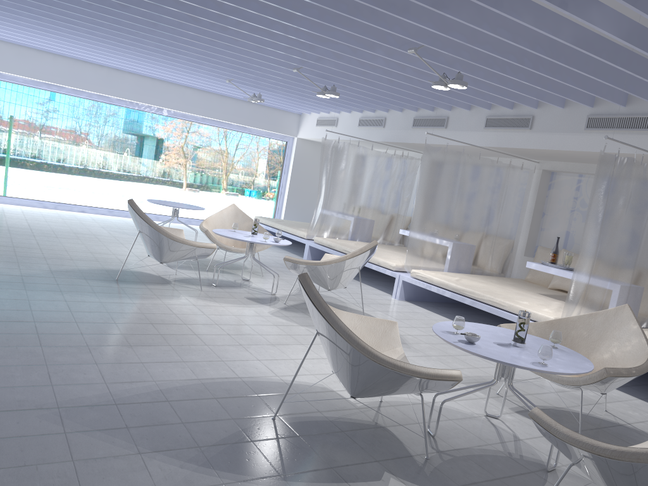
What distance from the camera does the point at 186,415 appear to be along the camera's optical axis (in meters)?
2.68

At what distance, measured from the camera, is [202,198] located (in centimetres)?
1225

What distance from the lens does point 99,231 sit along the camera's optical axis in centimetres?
783

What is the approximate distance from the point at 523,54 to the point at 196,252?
3331mm

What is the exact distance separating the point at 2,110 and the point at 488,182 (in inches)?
336

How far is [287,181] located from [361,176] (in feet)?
9.71

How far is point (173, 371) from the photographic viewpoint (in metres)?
3.21

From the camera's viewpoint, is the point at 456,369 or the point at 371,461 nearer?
the point at 371,461

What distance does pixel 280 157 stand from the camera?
13.0 m

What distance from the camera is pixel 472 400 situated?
3.60 meters

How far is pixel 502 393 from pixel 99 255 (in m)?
4.44

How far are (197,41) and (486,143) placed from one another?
3658mm

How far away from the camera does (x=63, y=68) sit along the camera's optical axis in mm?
8858

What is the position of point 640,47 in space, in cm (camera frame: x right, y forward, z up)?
(214, 378, 132)

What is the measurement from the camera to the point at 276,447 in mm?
2522

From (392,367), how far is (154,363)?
154 centimetres

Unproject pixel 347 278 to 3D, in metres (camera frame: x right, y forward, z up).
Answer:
(0.22, 5.36, -0.34)

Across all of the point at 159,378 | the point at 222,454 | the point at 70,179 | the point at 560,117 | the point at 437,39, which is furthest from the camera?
the point at 70,179

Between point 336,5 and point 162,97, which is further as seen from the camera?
point 162,97

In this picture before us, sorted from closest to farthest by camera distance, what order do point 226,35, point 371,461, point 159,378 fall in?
point 371,461, point 159,378, point 226,35

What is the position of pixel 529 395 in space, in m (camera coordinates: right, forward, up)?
(1.44, 3.92, -1.06)

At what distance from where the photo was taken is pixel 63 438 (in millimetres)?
2280

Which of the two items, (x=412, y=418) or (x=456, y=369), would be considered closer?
(x=412, y=418)
